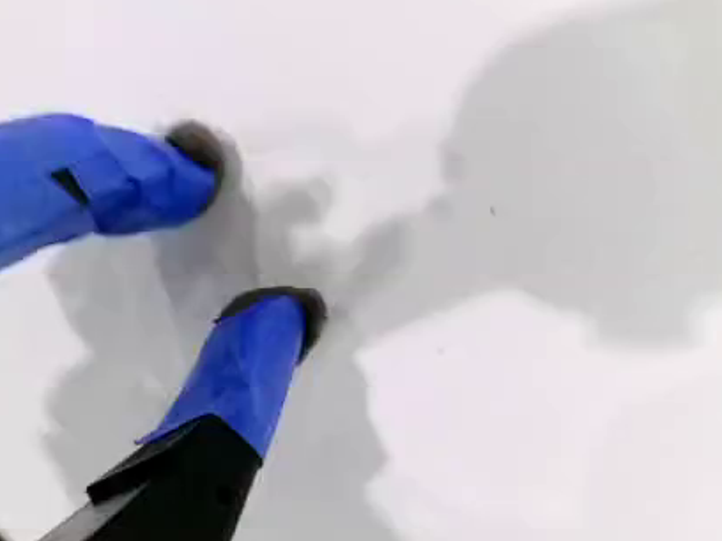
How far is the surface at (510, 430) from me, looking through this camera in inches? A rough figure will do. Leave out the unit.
6
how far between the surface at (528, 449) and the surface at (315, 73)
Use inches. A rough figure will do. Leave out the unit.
3
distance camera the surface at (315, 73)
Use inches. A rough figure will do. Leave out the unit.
5
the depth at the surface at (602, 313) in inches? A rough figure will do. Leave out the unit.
5
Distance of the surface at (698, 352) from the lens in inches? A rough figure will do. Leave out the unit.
5
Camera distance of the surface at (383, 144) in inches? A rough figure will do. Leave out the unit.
5
